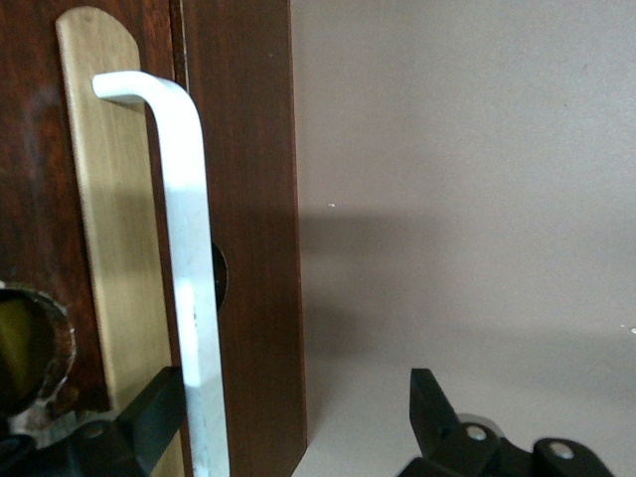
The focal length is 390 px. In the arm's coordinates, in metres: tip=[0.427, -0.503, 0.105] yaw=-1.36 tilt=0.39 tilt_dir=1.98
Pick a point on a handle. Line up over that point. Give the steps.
Handle: pixel (173, 108)
Going straight down, the gripper lands at: (367, 305)
Error right in the picture: about -0.019 m
Error up in the picture: about 0.110 m
Picture right, in the arm's axes = (cos(yaw), sin(yaw)) = (cos(-1.36), sin(-1.36)) = (0.209, -0.978)
Picture up, in the arm's axes = (-sin(yaw), cos(yaw)) = (0.978, 0.209)
Move = error right * picture right + error up * picture up = -0.019 * (0.209, -0.978) + 0.110 * (0.978, 0.209) = (0.104, 0.042) m
New position = tip + move = (0.427, -0.503) + (0.104, 0.042) = (0.531, -0.461) m
Length of the move = sqrt(0.104^2 + 0.042^2) = 0.112 m
Lined up before moving (within 0.02 m)? 0.112 >= 0.02, so no
